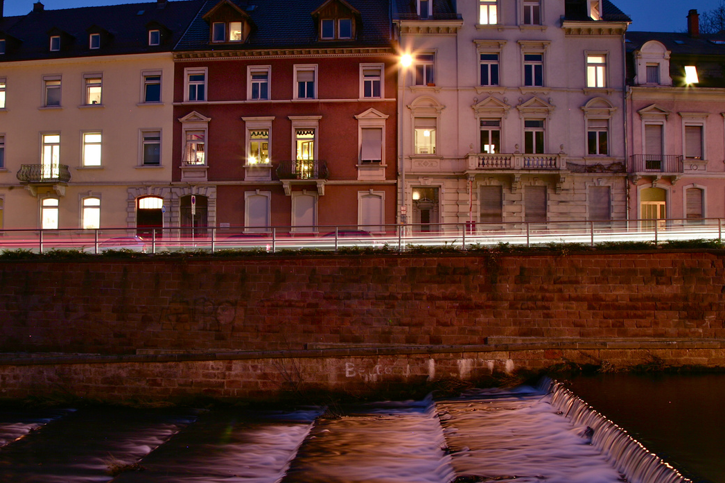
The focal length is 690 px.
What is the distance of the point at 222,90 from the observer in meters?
31.0

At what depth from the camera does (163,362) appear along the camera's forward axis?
654 inches

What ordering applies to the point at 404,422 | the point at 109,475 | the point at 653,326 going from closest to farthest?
1. the point at 109,475
2. the point at 404,422
3. the point at 653,326

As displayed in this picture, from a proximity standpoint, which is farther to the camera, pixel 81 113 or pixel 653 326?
pixel 81 113

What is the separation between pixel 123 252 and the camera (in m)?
19.5

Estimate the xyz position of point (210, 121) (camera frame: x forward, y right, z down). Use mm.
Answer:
(30829, -6869, -5407)

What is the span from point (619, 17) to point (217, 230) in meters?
21.1

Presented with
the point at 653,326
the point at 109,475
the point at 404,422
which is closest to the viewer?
the point at 109,475

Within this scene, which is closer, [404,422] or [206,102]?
[404,422]

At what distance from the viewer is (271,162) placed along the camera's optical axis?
30524 millimetres

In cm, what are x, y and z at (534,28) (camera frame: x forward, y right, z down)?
(3083, 747, -928)

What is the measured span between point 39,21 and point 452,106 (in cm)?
2259

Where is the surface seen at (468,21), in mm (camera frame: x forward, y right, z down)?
(30709, 4586, -9642)

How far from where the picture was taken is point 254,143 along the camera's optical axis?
30.8 metres

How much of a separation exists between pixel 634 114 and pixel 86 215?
2492cm

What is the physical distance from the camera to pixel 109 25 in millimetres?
34519

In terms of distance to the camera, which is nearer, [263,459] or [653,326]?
[263,459]

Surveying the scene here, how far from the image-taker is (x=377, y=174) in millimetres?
30318

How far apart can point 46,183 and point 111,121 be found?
159 inches

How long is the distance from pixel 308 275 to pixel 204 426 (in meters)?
5.48

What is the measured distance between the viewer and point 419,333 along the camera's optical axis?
18431 millimetres

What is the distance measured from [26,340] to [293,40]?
18101 mm

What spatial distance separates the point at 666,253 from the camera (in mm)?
18330
